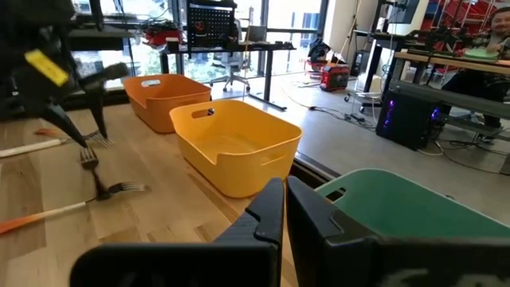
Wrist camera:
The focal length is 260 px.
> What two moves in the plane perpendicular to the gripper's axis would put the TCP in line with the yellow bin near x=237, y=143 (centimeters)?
Go 5.3 centimeters left and 11.8 centimeters down.
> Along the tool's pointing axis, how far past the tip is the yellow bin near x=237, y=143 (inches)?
14.6 inches from the fingertips.
